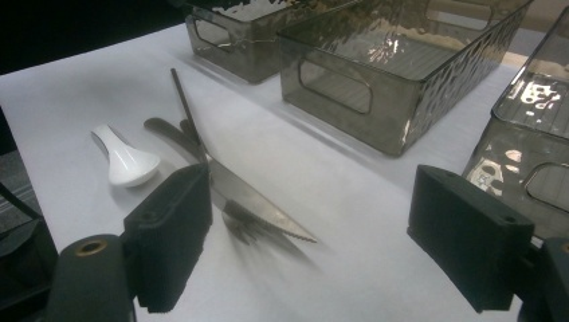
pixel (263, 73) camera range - 36.3 cm
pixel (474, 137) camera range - 27.7 cm
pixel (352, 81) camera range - 24.5 cm
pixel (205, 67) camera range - 40.3 cm
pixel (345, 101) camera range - 26.3 cm
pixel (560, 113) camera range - 29.6 cm
